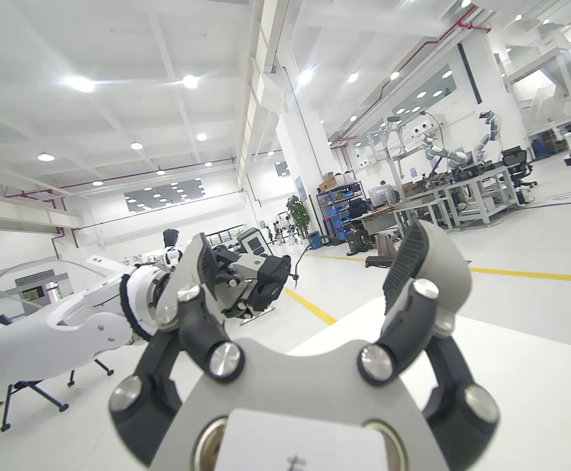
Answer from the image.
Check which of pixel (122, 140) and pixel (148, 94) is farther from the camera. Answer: Pixel (122, 140) sits farther back.
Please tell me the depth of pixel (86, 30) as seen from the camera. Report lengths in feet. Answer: The depth is 10 ft.
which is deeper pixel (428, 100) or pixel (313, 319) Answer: Pixel (428, 100) is farther.
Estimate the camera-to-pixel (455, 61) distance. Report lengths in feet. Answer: It's 17 ft away.
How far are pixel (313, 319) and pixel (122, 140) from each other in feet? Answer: Roughly 22 ft.
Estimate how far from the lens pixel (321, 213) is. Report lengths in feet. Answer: The camera is 16 ft from pixel (321, 213).
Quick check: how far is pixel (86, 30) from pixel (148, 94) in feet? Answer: Close to 4 ft.
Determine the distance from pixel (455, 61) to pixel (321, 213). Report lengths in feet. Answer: Roughly 17 ft.
